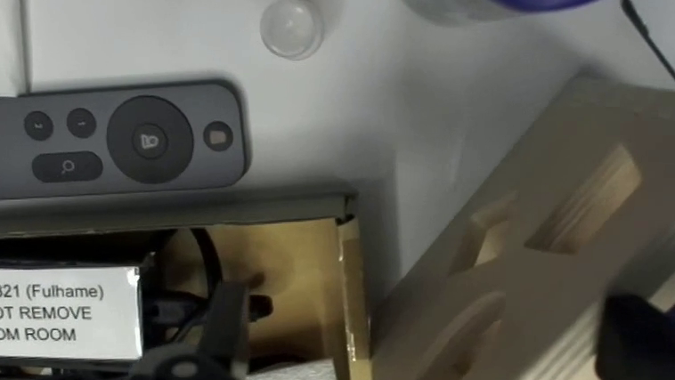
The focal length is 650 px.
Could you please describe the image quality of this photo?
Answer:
The photo is a little soft and grainy, with muted colours and soft shadows.
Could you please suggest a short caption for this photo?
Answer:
Assorted items on a white surface
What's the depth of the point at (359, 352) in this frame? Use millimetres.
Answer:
Estimated at 266 mm.
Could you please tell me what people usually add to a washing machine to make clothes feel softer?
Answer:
Fabric softener
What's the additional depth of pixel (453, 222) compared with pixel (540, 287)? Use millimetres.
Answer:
The gap is 110 mm.
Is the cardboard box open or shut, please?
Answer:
Open
